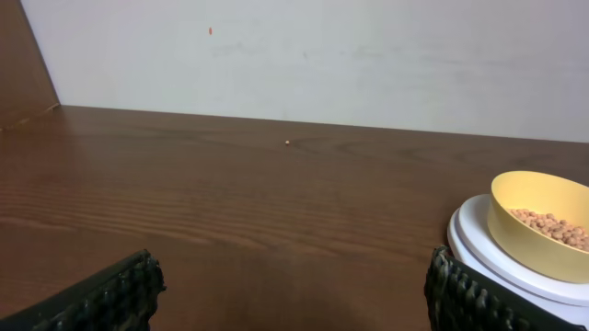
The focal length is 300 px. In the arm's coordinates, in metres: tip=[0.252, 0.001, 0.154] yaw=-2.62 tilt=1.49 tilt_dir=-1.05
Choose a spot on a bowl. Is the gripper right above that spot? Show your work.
Bowl: pixel (545, 193)
Spot straight below the gripper: below the image
Error right in the image ≈ 0.266 m
Error up in the image ≈ 0.190 m
Image right, in the arm's axes = (cos(yaw), sin(yaw)) = (cos(-2.62), sin(-2.62)) = (-0.867, -0.498)
Image up, in the arm's axes = (-sin(yaw), cos(yaw)) = (0.498, -0.867)
Move = error right × image right + error up × image up = 0.266 × (-0.867, -0.498) + 0.190 × (0.498, -0.867) = (-0.136, -0.297) m
Target = tip + move = (0.252, 0.001) + (-0.136, -0.297) = (0.116, -0.296) m
Length of the move = √((-0.136)² + (-0.297)²) = 0.327 m
Lined up (within 0.02 m)? 0.327 ≥ 0.02, so no
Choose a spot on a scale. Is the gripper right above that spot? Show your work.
Scale: pixel (561, 297)
Spot straight below the gripper: below the image
Error right in the image ≈ 0.225 m
Error up in the image ≈ 0.091 m
Image right, in the arm's axes = (cos(yaw), sin(yaw)) = (cos(-2.62), sin(-2.62)) = (-0.867, -0.498)
Image up, in the arm's axes = (-sin(yaw), cos(yaw)) = (0.498, -0.867)
Move = error right × image right + error up × image up = 0.225 × (-0.867, -0.498) + 0.091 × (0.498, -0.867) = (-0.150, -0.191) m
Target = tip + move = (0.252, 0.001) + (-0.150, -0.191) = (0.102, -0.190) m
Length of the move = √((-0.150)² + (-0.191)²) = 0.243 m
Lined up (within 0.02 m)? 0.243 ≥ 0.02, so no
